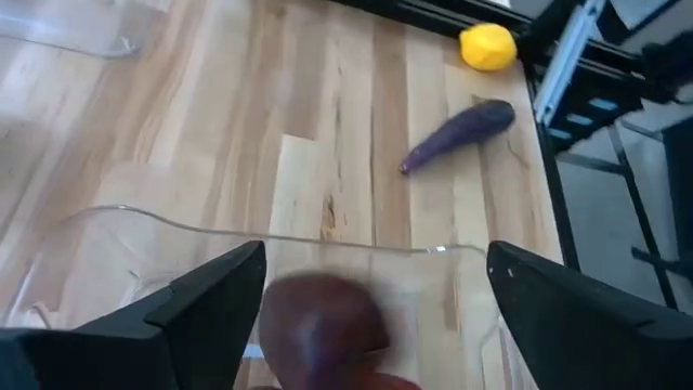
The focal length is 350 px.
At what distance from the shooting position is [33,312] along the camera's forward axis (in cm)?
22.9

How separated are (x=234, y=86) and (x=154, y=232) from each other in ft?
0.518

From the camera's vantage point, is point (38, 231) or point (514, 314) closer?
point (514, 314)

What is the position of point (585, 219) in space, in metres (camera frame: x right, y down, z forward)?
(0.283, 0.026, 0.417)

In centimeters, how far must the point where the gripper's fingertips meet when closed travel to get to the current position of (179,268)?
21.2

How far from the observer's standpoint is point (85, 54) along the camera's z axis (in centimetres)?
30.6

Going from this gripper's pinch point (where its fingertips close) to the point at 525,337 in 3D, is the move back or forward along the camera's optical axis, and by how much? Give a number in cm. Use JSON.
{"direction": "back", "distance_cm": 2.1}

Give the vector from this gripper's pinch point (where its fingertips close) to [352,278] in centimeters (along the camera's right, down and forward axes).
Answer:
(-0.7, 5.1, 19.4)

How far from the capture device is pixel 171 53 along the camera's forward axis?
0.333 m

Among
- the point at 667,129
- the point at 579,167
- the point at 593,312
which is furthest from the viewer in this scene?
the point at 667,129

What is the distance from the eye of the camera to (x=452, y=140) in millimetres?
370

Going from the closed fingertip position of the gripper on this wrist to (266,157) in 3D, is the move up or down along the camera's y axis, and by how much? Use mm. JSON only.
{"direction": "up", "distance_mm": 56}

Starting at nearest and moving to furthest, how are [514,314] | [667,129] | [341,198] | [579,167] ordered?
[514,314] < [341,198] < [579,167] < [667,129]

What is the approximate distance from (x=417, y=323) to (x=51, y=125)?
342mm

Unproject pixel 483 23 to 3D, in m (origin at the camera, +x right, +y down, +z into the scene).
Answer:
(0.187, -0.242, 0.483)

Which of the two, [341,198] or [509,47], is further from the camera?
[509,47]

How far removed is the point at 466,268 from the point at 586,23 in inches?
13.54

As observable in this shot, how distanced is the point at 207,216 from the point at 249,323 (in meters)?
0.213

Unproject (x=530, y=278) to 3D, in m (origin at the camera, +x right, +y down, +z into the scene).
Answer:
(0.044, 0.020, 0.086)

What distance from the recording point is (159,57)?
0.328 m

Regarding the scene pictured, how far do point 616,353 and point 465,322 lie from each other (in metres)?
0.278

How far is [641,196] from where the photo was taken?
0.467 meters

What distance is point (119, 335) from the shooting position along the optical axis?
0.161ft

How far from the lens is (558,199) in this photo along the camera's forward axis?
16.32 inches

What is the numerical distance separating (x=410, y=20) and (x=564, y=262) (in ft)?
1.130

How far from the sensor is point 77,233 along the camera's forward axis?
9.98 inches

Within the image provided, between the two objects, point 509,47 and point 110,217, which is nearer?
point 110,217
